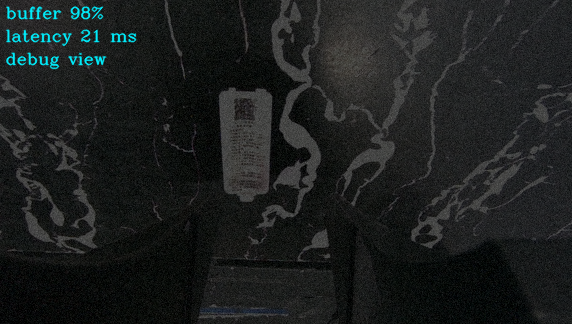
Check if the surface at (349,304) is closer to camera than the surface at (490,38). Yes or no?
yes
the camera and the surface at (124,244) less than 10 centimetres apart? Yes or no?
yes
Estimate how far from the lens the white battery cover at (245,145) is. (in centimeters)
15.0 centimetres
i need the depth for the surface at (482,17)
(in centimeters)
12.1 centimetres
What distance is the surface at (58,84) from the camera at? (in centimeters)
12.5 centimetres
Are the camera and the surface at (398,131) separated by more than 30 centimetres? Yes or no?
no
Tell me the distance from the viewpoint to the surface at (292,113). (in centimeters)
14.2 centimetres
